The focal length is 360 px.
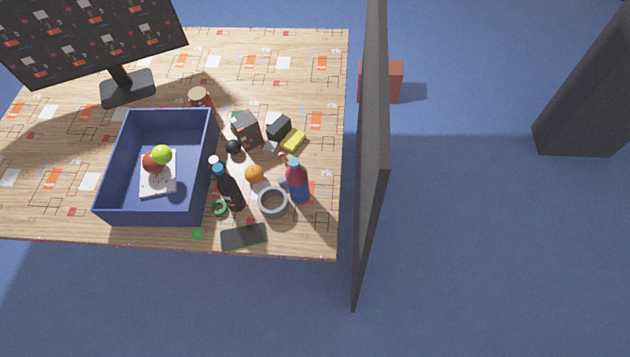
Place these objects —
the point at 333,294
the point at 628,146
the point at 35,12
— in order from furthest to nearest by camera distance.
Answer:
the point at 628,146 → the point at 333,294 → the point at 35,12

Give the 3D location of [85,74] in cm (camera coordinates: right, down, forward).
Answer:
(-87.9, -39.6, 137.1)

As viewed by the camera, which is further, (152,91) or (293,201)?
(152,91)

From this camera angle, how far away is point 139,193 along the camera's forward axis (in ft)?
4.050

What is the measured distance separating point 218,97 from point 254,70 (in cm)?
19.9

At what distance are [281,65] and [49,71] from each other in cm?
85.7

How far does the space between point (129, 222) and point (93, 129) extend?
0.492 metres

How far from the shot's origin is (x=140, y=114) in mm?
1291

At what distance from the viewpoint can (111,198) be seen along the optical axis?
1.171m

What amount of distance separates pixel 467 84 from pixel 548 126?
61.5 centimetres

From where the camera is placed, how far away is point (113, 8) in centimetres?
122.1

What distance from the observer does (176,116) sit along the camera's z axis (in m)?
1.297

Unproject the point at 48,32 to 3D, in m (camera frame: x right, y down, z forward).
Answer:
(-0.894, -0.490, 1.204)

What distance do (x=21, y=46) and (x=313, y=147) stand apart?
1043mm

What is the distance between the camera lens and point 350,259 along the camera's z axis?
1904 mm

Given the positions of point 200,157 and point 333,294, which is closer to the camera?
point 200,157

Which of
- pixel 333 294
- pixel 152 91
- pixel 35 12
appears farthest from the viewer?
pixel 333 294

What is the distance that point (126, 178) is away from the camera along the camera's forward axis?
4.117 feet

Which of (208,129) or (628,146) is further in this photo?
(628,146)

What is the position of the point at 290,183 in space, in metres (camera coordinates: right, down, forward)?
(-0.072, 0.014, 1.064)

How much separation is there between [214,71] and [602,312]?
2.118m

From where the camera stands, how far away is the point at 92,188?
1.256 metres

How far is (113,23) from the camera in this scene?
49.58 inches
